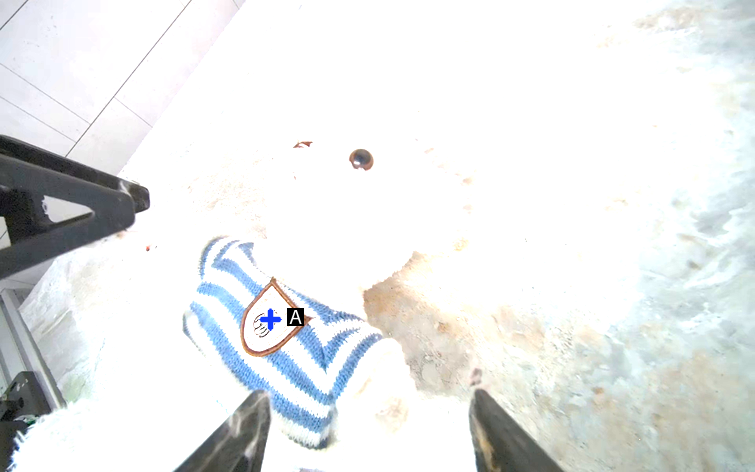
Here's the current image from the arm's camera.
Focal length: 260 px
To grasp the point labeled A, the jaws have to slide left.
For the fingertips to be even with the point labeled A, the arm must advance 58 mm.
